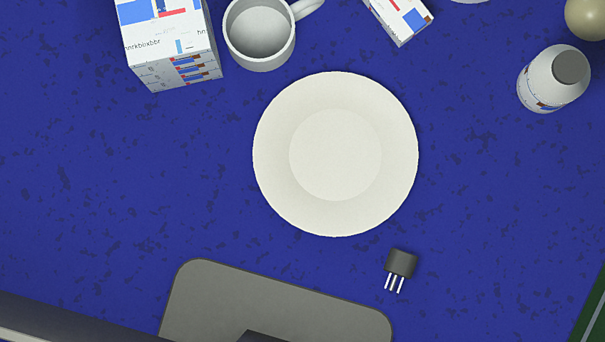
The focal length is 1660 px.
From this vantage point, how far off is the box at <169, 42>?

Approximately 1.41 m.

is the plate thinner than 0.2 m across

yes

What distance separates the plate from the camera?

Estimated at 1.62 m.

